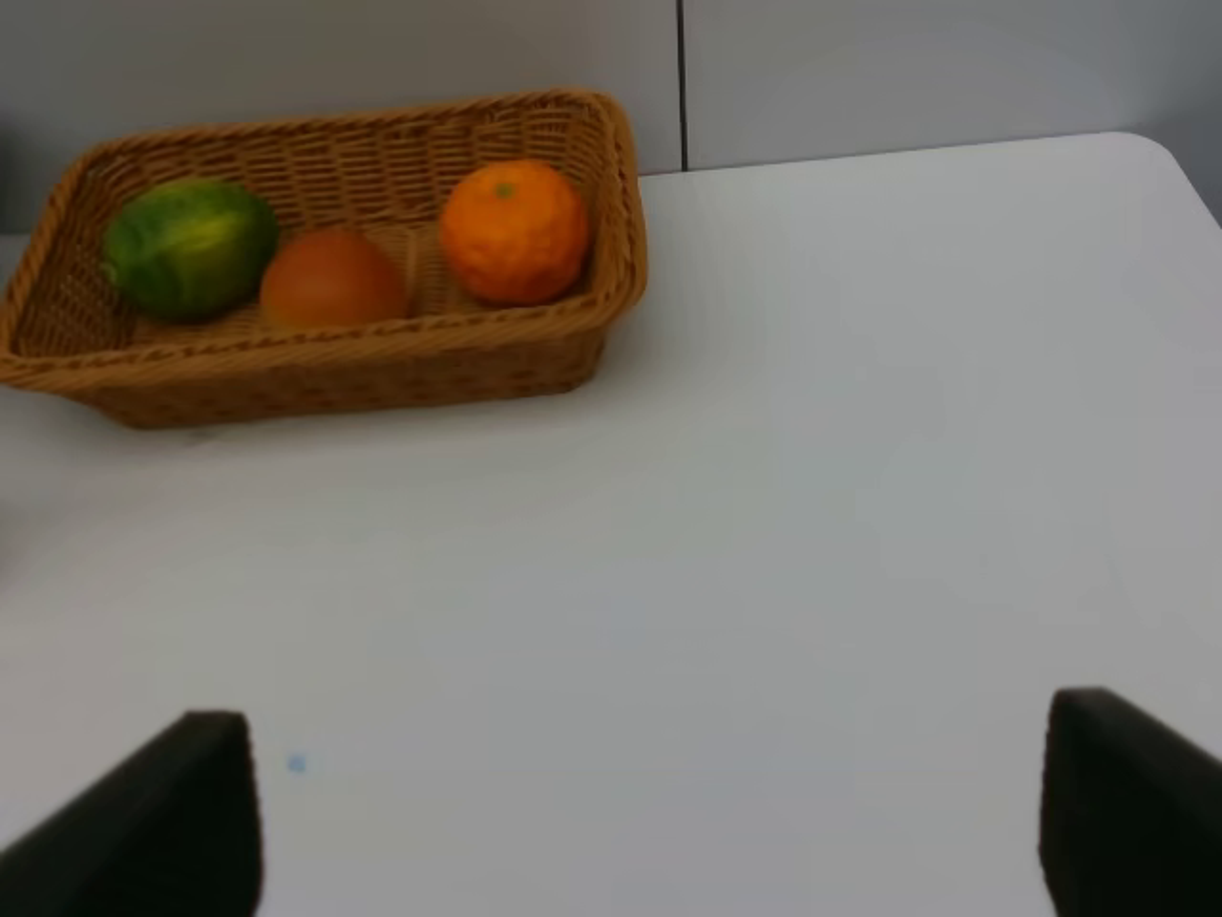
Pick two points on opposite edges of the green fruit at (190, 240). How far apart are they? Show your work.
Actual span ≈ 7.1 cm
Edges: (190, 178), (190, 319)
Span in pixels = 319 - 178 = 141 px
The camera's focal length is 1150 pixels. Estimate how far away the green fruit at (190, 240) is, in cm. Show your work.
Depth = focal length · actual span / span in pixels = 1150 · 7.1 / 141 = 57.9 cm
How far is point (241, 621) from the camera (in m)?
0.488
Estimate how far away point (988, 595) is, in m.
0.466
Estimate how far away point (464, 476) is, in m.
0.539
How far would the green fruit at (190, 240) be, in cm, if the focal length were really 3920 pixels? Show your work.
Depth = focal length · actual span / span in pixels = 3920 · 7.1 / 141 = 197.4 cm
